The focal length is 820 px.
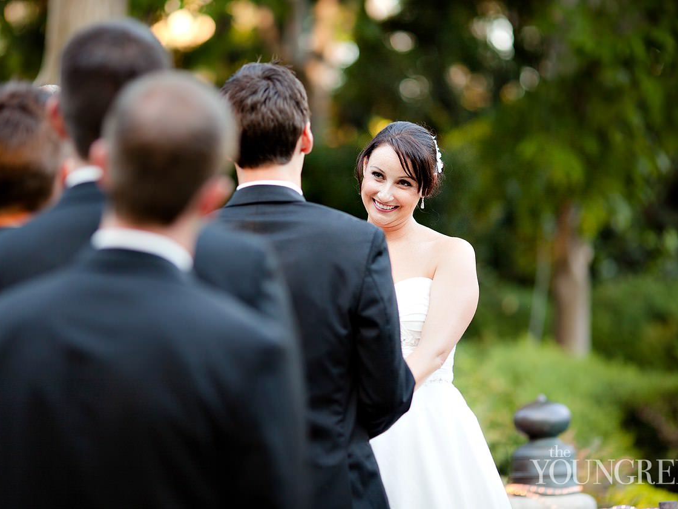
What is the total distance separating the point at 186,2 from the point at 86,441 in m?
10.5

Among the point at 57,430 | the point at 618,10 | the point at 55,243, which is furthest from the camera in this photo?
the point at 618,10

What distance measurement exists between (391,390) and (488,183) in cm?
1065

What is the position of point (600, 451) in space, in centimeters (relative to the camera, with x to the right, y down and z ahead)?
(233, 175, 721)

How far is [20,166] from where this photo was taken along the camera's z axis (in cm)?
211

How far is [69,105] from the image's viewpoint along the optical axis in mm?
1905

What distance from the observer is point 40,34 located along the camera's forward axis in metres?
13.7

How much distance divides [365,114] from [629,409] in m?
10.5

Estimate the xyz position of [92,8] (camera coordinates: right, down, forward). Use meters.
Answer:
(-2.57, -2.57, 8.57)

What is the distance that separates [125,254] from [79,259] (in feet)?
0.69

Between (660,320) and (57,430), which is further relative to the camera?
(660,320)

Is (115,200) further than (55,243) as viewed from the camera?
No

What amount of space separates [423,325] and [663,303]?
13.0 m

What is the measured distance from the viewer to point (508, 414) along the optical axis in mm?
7814

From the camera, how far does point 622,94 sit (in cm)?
1094

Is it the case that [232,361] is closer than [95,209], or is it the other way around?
[232,361]

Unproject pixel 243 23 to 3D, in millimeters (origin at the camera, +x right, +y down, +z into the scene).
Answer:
(-1941, -4675, 16541)

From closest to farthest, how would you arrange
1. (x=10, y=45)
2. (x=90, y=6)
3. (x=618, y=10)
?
(x=90, y=6), (x=618, y=10), (x=10, y=45)

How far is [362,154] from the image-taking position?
413 centimetres

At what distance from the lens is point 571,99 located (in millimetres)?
11532

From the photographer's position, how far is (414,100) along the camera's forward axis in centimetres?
1739

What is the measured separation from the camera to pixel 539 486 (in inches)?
179

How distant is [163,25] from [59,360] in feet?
40.9
